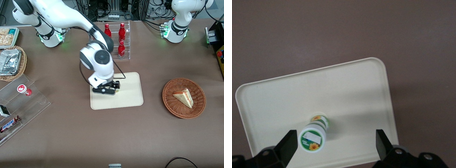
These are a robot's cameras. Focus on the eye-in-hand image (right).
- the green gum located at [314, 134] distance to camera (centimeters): 25.1
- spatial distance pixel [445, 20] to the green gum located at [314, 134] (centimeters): 39.6
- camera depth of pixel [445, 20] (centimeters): 32.3
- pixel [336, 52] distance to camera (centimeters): 33.2
